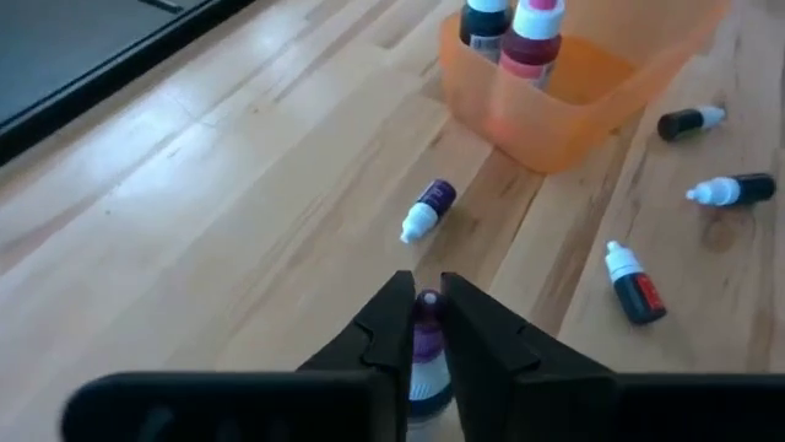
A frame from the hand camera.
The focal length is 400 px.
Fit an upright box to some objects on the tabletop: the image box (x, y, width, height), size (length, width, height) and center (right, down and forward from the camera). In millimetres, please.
1. small dropper bottle: [606, 241, 61, 84]; [47, 16, 18]; [133, 36, 223] mm

